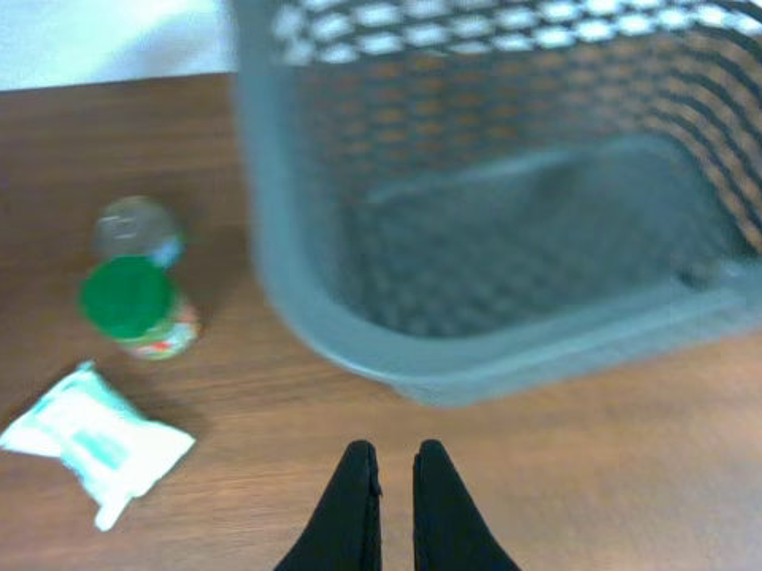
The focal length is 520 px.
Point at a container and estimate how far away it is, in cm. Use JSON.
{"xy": [135, 306], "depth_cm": 40.7}
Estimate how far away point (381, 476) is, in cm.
42.8
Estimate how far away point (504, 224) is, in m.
0.504
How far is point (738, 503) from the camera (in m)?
0.419
